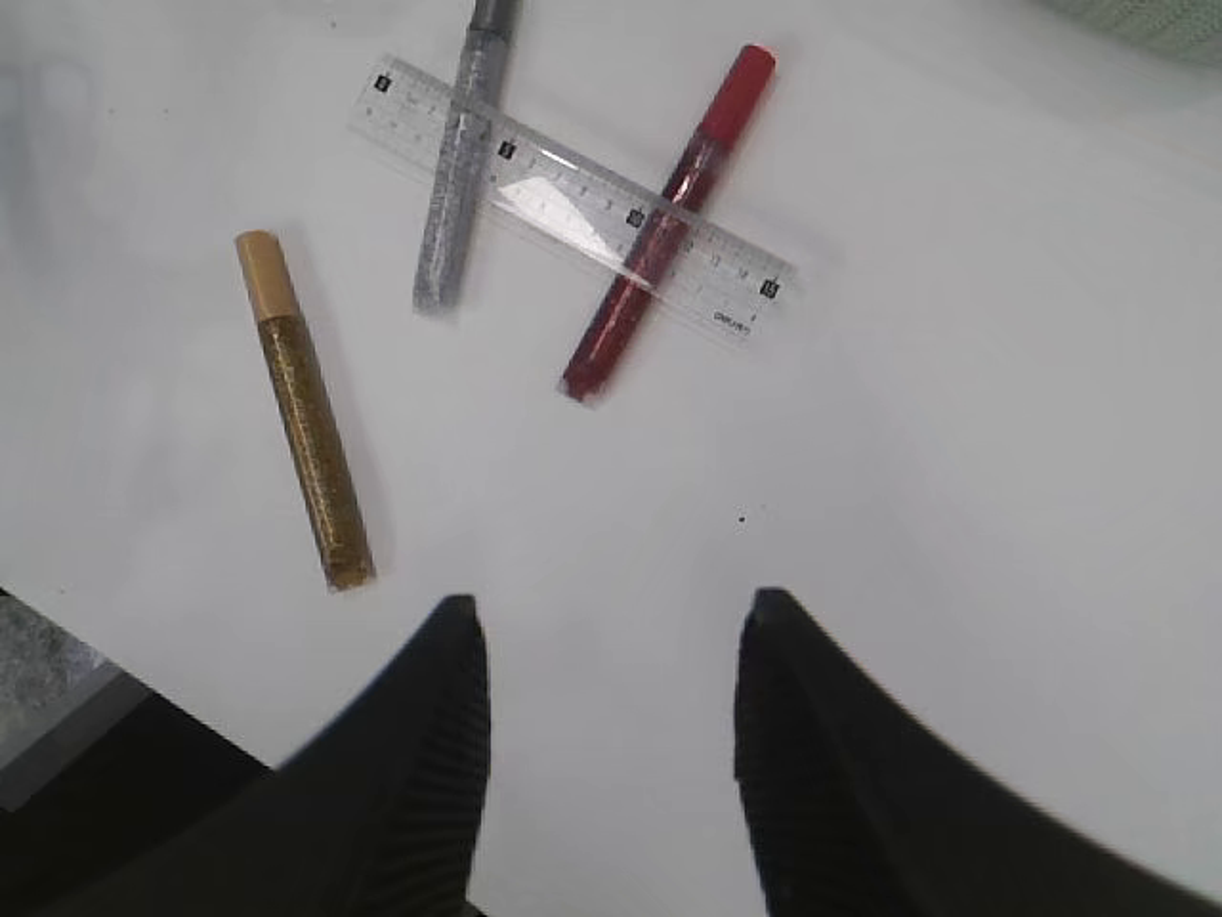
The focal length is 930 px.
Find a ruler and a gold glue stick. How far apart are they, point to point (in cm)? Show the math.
Ruler: pixel (722, 285), depth ~ 30.4 cm
Gold glue stick: pixel (312, 430), depth ~ 32.6 cm
Difference in the image plane ~ 14.8 cm
Depth difference = 32.6 - 30.4 = 2.2 cm
Straight-line distance = sqrt(difference in the image plane**2 + depth difference**2) = sqrt(14.8**2 + 2.2**2) = 15.0 cm
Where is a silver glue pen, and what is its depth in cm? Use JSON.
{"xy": [485, 52], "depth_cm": 32.0}
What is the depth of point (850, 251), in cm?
31.1
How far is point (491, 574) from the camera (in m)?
0.328
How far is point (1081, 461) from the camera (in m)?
0.298
